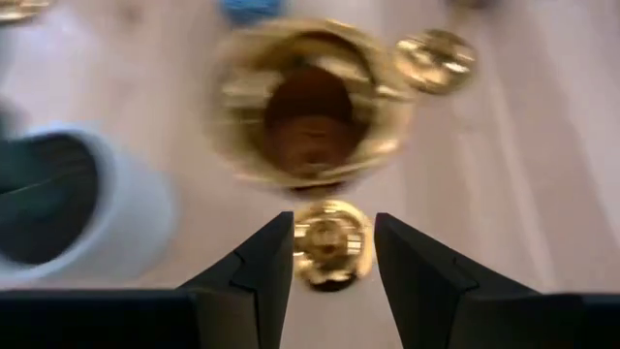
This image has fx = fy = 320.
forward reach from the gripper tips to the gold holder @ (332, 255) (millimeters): 92
